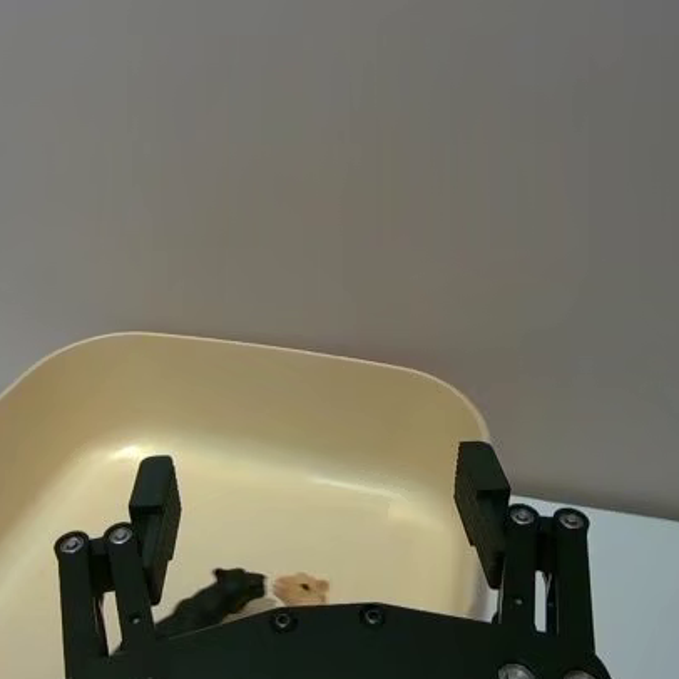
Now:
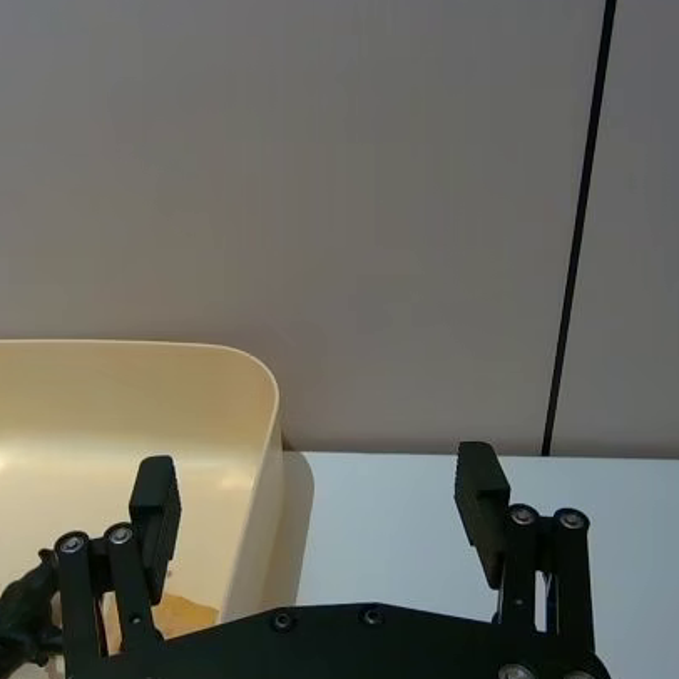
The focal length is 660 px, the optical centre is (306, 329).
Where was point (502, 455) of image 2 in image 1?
out of view
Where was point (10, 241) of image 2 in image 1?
[204, 236]
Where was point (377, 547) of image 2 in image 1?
hidden
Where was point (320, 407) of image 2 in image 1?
[503, 445]
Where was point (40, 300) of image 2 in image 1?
[222, 299]
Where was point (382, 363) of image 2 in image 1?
[586, 409]
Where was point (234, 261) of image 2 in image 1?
[445, 282]
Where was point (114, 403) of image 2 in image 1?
[283, 415]
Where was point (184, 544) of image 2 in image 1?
[351, 577]
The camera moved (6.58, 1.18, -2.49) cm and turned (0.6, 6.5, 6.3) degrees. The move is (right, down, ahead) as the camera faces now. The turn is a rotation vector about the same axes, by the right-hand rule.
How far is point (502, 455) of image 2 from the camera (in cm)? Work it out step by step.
In image 1: out of view, so can't triangulate
Depth ≈ 40.2 cm
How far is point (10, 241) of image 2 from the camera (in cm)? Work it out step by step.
In image 1: (204, 236)
Lens distortion: small
Without the rotation = (204, 236) rotated by (-0.6, -6.5, -6.3) degrees = (116, 257)
Disparity in x = 116 - 10 = 106 px
Pixels from centre = 116 - 306 = -190 px
Depth = (focal length · move right - pixels from centre · move ahead) / disparity = (660 · 6.58 - (-190) · (-2.49)) / 106 = (4342.8 - 473.1) / 106 = 3869.7 / 106 = 36.5 cm
